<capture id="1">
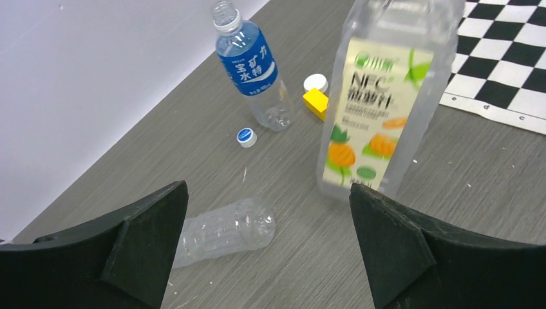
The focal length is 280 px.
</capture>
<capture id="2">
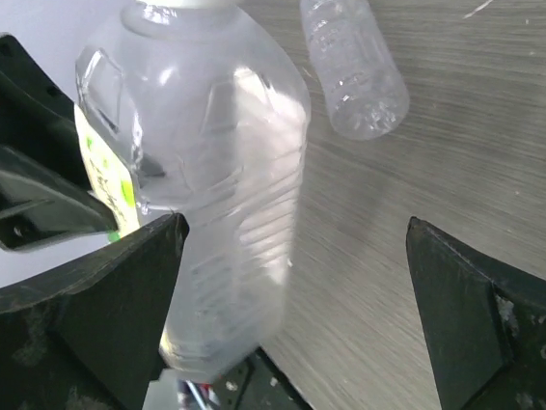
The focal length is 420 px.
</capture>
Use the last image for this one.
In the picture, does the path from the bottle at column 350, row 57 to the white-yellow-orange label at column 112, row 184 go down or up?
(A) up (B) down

B

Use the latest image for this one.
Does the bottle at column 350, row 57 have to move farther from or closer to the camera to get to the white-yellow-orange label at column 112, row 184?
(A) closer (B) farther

A

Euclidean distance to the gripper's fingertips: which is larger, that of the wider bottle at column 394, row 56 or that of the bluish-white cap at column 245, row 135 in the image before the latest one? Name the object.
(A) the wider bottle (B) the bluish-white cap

B

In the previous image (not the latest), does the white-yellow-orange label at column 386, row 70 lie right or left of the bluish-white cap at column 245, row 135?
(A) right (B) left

A

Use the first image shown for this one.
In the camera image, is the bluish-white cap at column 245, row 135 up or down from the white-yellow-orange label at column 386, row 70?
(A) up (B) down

B

